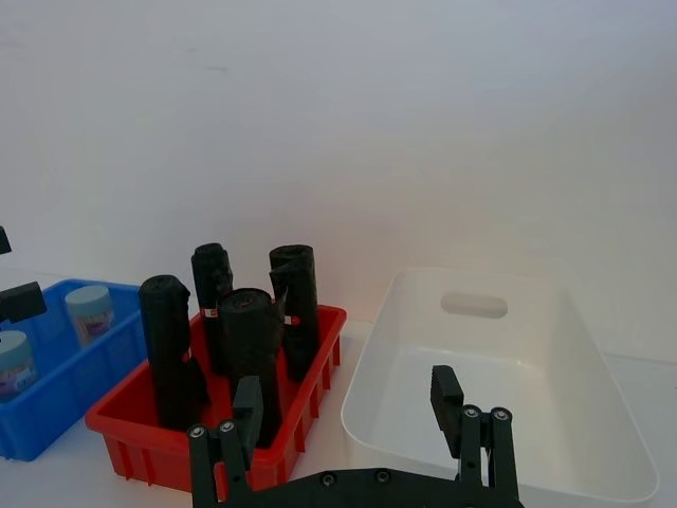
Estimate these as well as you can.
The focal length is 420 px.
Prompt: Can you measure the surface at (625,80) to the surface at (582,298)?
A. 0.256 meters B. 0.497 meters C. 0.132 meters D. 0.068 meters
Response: A

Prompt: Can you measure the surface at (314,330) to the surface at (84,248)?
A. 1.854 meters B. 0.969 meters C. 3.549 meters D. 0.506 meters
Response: D

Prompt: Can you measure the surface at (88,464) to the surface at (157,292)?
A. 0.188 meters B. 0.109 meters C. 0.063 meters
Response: A

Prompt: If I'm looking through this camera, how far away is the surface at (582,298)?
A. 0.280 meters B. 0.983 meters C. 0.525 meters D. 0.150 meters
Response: C

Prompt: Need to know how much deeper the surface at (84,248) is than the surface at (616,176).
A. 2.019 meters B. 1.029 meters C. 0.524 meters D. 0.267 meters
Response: D

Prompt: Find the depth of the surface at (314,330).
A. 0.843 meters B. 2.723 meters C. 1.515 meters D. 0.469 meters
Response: D

